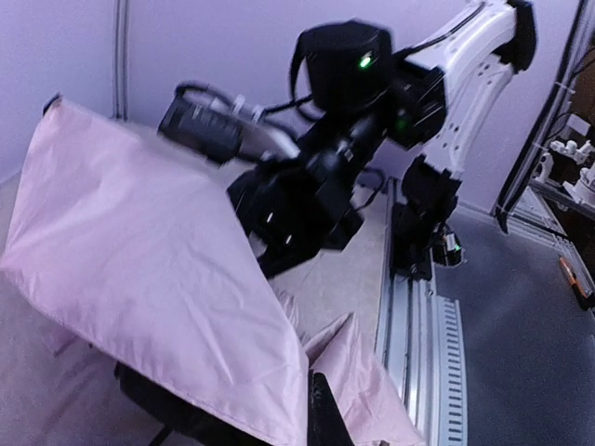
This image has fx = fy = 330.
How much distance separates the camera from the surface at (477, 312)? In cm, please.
44.2
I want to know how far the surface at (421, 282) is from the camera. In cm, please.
47.4
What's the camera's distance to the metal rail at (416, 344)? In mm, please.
382
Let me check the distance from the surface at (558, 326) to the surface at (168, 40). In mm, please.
1019
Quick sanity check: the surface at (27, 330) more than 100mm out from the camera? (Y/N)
Y
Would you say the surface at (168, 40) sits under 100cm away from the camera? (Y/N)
Y
